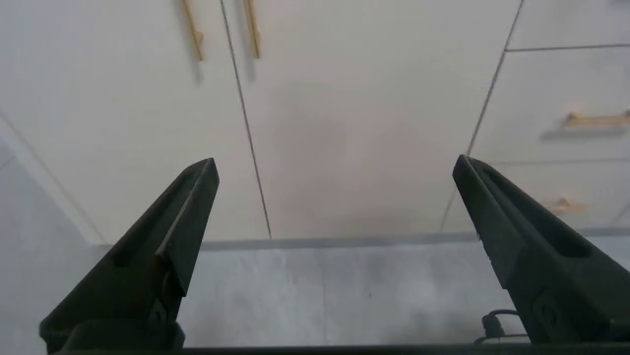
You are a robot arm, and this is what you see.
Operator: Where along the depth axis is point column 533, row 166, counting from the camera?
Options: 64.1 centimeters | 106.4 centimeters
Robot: 64.1 centimeters
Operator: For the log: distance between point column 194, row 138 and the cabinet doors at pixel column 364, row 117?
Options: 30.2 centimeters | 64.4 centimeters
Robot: 30.2 centimeters
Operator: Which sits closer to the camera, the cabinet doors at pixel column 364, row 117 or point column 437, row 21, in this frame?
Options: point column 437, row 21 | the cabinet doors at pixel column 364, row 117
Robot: point column 437, row 21
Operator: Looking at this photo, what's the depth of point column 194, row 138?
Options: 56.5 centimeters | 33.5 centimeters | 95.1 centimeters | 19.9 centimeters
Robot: 56.5 centimeters
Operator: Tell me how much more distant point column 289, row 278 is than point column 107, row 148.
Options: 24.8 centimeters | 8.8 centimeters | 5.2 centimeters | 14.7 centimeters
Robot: 24.8 centimeters
